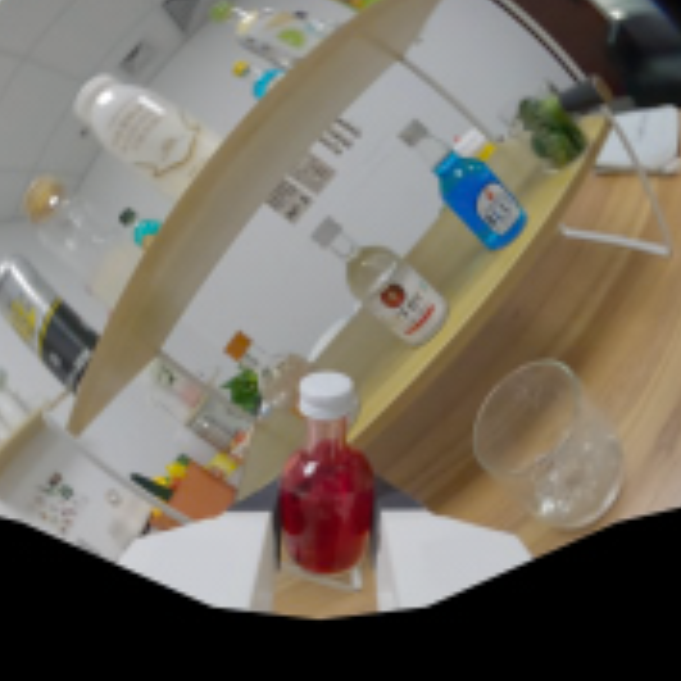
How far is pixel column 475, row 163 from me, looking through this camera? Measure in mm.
Depth: 179 mm.
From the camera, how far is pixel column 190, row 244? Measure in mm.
197 mm.
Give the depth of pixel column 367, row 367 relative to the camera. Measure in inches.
10.5 in from the camera.
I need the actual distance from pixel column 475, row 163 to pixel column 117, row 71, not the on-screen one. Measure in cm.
220.3 cm
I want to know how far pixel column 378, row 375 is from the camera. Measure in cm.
About 24.2 cm.
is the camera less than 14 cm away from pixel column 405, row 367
no
